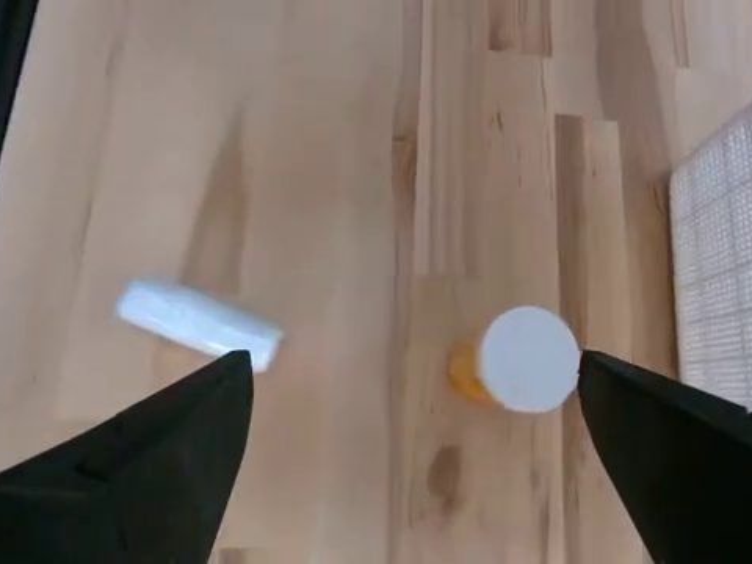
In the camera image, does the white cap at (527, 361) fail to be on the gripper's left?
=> yes
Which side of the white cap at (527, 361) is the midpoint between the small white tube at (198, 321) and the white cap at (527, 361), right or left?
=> left
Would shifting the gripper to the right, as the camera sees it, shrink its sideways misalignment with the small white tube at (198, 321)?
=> no
